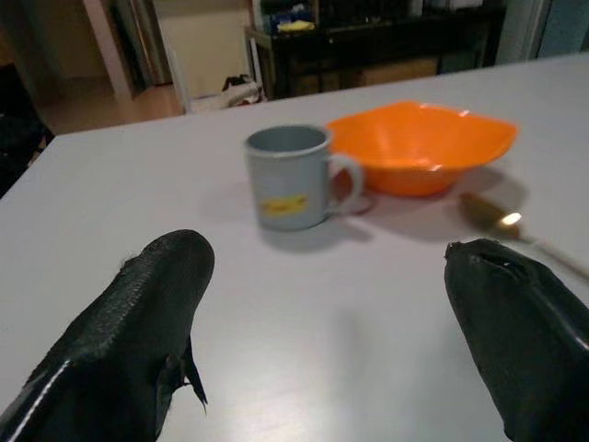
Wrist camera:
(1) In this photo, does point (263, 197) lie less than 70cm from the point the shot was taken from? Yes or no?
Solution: yes
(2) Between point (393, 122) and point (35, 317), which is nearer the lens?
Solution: point (35, 317)
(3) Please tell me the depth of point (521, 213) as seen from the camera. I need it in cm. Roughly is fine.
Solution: approx. 35cm
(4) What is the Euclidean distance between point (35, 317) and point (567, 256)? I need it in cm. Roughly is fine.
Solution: approx. 41cm
